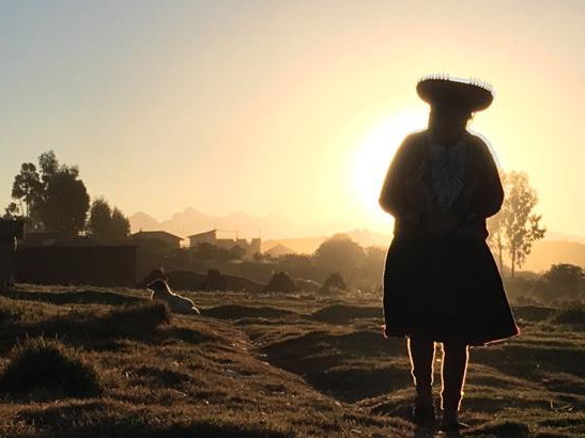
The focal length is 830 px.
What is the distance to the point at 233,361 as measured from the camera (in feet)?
45.9

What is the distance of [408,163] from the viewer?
7.46 metres

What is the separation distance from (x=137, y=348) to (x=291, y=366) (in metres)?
2.88

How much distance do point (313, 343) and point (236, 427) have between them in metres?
12.1

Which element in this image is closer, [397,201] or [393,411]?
[397,201]

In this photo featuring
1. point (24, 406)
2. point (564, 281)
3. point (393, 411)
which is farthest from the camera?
point (564, 281)

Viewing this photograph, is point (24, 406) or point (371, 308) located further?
point (371, 308)

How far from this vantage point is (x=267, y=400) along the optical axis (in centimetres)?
921

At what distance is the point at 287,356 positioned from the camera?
1663cm

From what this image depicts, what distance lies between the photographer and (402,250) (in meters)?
7.51

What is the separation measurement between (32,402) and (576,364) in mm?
11660

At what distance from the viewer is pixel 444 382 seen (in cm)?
747

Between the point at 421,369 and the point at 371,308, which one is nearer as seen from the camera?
the point at 421,369

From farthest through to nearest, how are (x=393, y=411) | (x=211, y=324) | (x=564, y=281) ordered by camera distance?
(x=564, y=281) → (x=211, y=324) → (x=393, y=411)

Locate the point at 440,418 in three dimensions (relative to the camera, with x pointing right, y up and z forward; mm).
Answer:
(1567, -2123, 8660)

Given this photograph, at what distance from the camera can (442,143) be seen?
7.47m

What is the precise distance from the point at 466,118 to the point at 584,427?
3619mm

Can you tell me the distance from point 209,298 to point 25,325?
26948 millimetres

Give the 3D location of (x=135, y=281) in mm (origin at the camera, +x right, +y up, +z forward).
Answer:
(-11416, -4594, 62350)

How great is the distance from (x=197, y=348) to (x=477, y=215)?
8926 mm

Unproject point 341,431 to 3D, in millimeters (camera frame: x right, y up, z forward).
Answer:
(396, -1701, 6608)

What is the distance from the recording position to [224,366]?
512 inches

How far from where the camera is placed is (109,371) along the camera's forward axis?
33.3 feet
